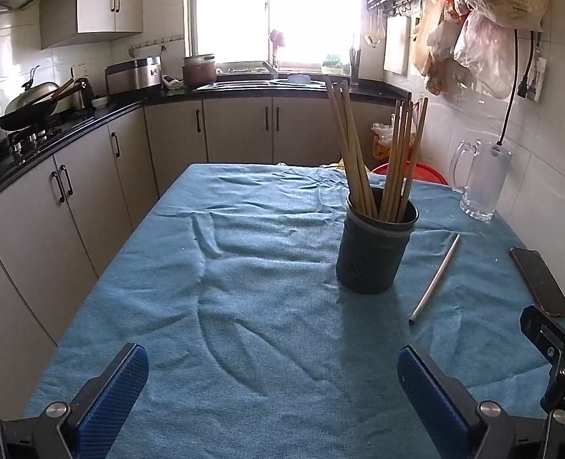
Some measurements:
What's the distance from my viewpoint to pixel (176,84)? Approximately 170.6 cm
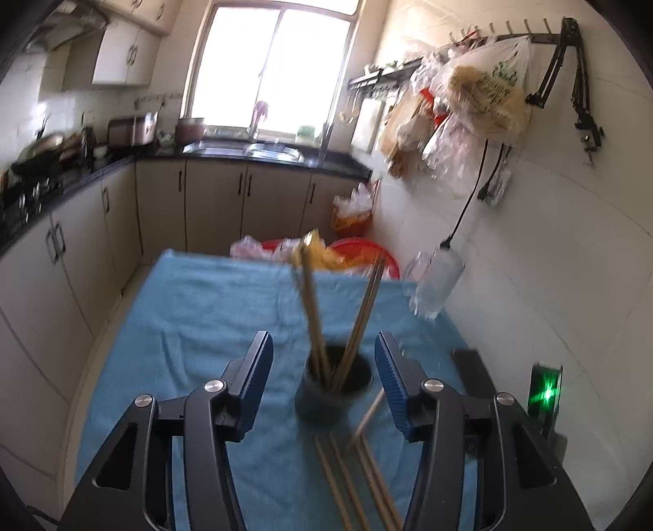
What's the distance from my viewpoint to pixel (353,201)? Approximately 125.5 cm
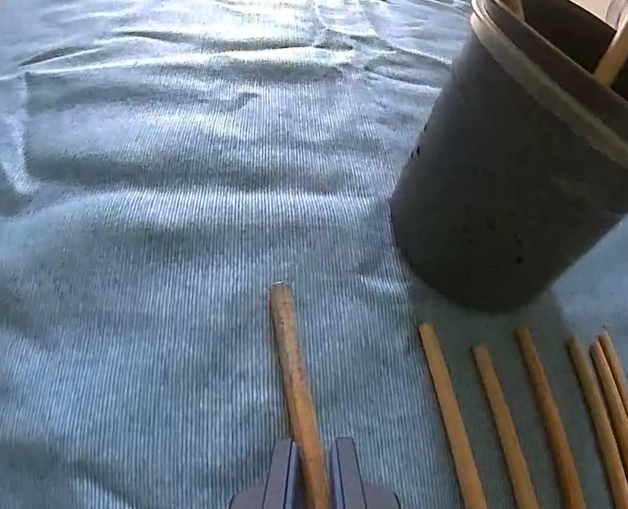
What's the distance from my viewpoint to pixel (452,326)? Approximately 15.6 cm
